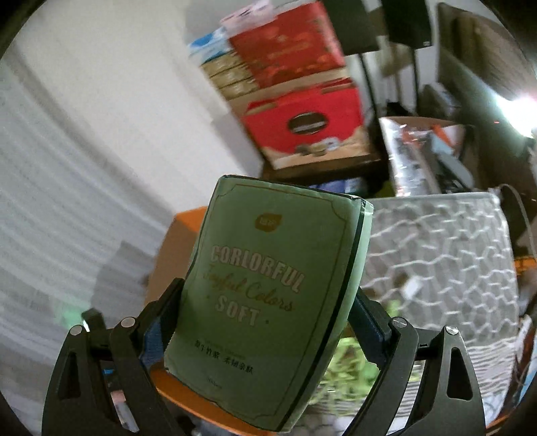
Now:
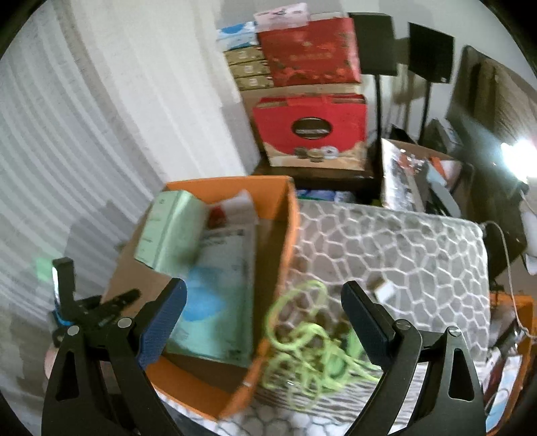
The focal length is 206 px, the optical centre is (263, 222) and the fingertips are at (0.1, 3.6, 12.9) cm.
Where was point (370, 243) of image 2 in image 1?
[389, 239]
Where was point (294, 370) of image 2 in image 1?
[332, 380]
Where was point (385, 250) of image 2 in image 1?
[406, 243]
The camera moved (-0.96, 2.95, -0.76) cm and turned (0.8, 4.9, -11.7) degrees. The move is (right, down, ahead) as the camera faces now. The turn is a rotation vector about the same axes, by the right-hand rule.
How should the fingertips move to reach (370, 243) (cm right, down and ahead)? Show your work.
In image 1: (389, 239)
Lens distortion: too large to triangulate
Estimated depth ≈ 27.8 cm
Right of the camera ≈ 15.9 cm
Down from the camera ≈ 3.2 cm
From the fingertips = (right, down, depth) - fingertips = (15.9, 3.2, 27.8) - (0.1, 3.6, 12.9) = (15.8, -0.4, 14.9) cm
Between the fingers? no
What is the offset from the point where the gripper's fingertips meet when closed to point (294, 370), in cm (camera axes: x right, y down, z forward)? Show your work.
In image 1: (332, 380)
Lens distortion: too large to triangulate
Estimated depth ≈ 20.2 cm
Right of the camera ≈ 3.7 cm
Down from the camera ≈ 18.1 cm
From the fingertips = (right, down, depth) - fingertips = (3.7, 18.1, 20.2) - (0.1, 3.6, 12.9) = (3.6, 14.5, 7.3) cm
Between the fingers? no
